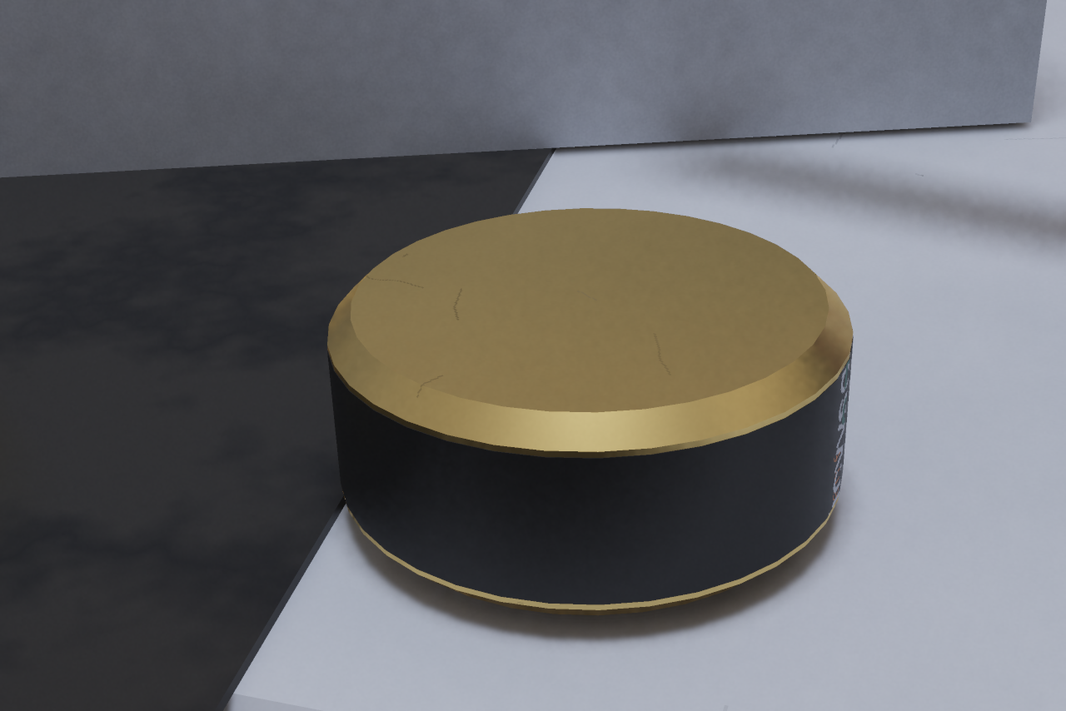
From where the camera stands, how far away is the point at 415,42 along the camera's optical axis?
396mm

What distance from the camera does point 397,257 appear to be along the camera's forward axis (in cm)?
25.9

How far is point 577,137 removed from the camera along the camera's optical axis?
1.350 ft

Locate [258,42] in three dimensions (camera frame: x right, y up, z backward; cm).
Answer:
(-7.2, 8.2, -39.2)

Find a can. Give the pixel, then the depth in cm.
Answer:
(590, 408), 21.0 cm

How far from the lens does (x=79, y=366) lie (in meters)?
0.302

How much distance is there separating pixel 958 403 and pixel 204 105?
0.217 metres

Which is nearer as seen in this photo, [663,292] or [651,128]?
[663,292]

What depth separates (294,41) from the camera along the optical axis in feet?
1.289

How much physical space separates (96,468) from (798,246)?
0.170m

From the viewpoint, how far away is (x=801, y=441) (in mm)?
221

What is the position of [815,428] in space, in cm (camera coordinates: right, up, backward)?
(4.2, -1.1, -22.3)

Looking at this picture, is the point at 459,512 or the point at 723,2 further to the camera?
the point at 723,2

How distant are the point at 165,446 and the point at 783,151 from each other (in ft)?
0.676

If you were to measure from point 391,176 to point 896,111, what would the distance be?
0.464 feet

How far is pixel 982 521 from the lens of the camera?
0.248 m

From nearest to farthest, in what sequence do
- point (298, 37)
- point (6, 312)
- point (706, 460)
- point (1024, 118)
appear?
point (706, 460) < point (6, 312) < point (298, 37) < point (1024, 118)

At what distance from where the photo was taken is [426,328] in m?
0.234
